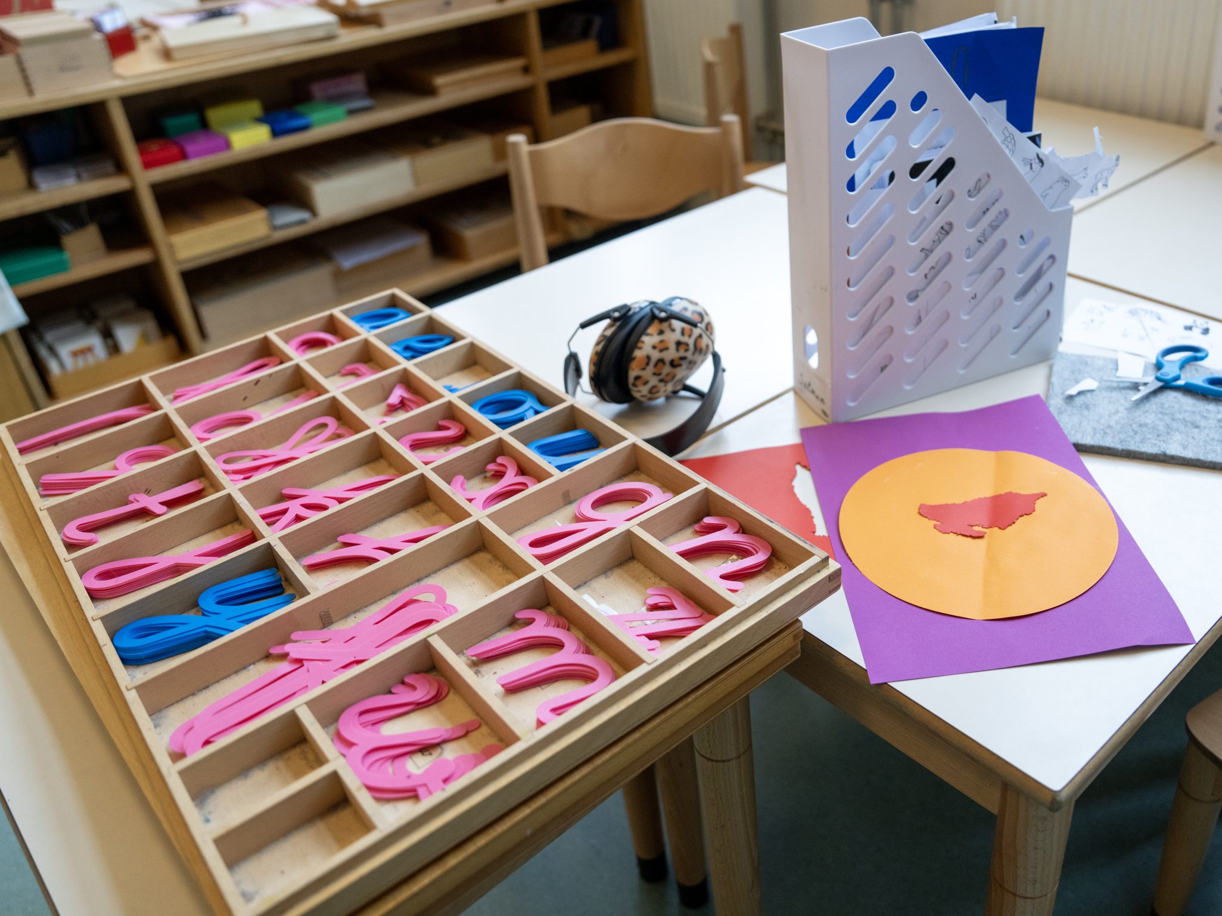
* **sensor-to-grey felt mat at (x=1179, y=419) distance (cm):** 106.4
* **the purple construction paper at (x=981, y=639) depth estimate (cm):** 85.7
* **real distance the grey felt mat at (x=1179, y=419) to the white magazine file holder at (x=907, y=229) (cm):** 28.3
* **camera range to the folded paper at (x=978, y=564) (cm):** 91.6
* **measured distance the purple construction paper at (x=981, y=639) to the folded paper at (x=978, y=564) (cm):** 7.4
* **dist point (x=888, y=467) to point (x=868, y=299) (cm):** 14.3
